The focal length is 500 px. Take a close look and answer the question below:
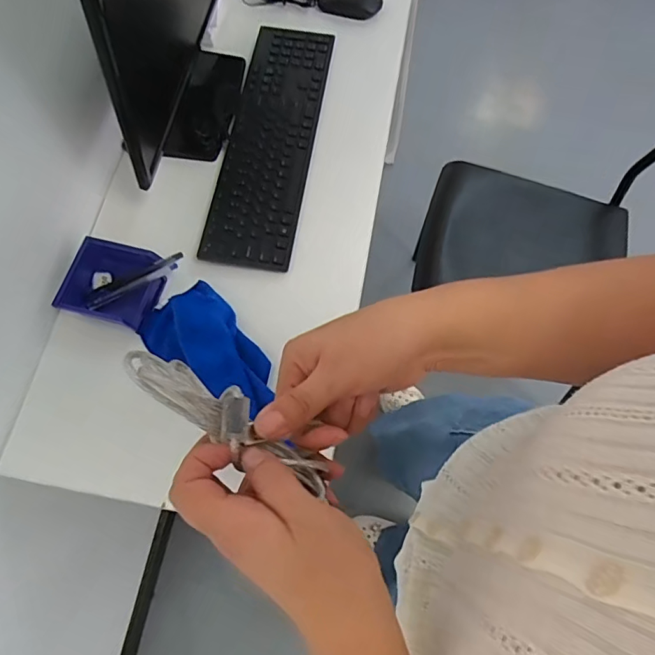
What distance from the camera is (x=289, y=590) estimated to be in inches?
9.42

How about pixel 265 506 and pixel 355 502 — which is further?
pixel 355 502

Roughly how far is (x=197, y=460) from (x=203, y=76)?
2.261ft

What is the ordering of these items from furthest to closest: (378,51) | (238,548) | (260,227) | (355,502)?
(355,502) > (378,51) > (260,227) > (238,548)

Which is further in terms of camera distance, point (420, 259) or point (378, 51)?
point (420, 259)

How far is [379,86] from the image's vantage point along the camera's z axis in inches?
36.16

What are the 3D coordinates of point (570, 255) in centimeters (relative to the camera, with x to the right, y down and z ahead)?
(53.2, -15.8, 108.7)

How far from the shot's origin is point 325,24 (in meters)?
0.833

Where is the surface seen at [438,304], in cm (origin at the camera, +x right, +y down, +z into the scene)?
(6.5, -1.4, 28.9)

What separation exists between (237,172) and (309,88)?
0.190 metres

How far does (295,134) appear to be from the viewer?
0.730m

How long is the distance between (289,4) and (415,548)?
2.780 ft

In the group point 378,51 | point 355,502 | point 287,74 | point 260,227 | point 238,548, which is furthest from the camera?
point 355,502

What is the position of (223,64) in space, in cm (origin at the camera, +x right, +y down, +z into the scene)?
(-16.4, -41.7, 78.7)

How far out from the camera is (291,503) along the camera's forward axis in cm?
24.7

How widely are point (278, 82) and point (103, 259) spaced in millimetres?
374

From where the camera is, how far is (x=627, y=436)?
204 mm

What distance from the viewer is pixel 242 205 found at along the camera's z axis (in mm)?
688

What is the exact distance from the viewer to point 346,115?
0.982m

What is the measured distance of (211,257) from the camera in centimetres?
66.4

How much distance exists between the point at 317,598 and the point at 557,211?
1.039m

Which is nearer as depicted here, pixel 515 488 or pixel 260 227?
pixel 515 488

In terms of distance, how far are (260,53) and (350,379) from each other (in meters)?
0.688
